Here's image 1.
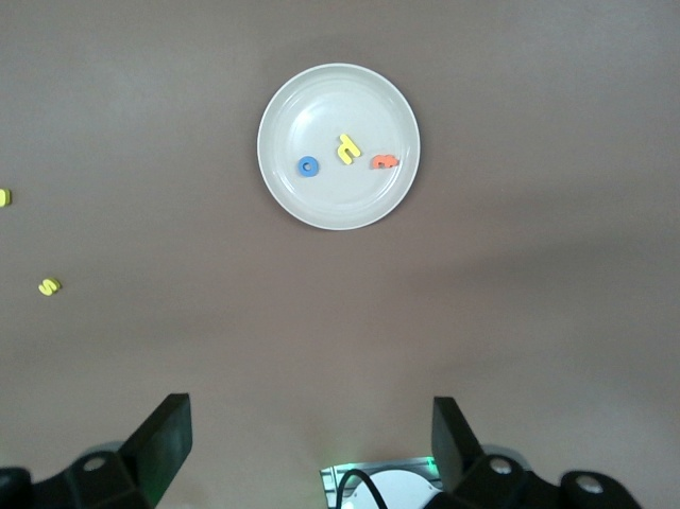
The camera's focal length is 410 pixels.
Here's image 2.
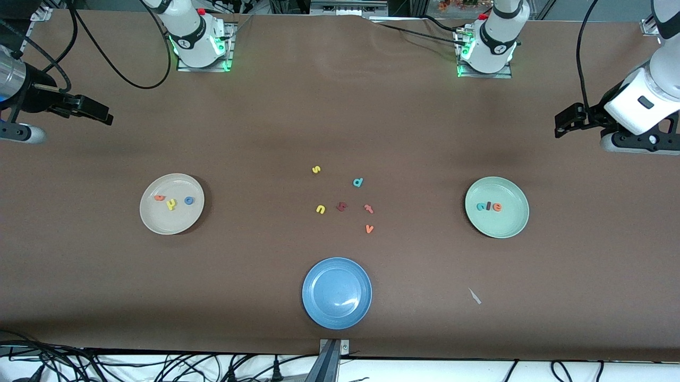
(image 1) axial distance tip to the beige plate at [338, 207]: 0.39 m
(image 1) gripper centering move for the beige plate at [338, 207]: right by 0.01 m; up by 0.08 m
